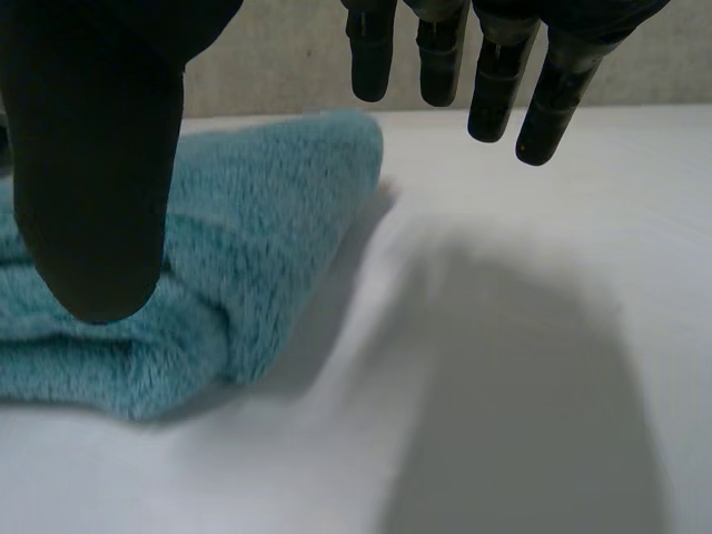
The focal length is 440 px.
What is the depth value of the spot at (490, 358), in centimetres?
Estimated at 28 centimetres.
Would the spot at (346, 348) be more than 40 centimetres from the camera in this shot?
Nope.
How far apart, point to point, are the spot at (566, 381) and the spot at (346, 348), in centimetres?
That's roughly 14 centimetres.
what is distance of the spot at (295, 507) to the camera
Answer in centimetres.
Close to 22 centimetres.
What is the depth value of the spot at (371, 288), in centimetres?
Roughly 34 centimetres.
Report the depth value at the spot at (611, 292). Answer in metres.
Depth: 0.31 metres.
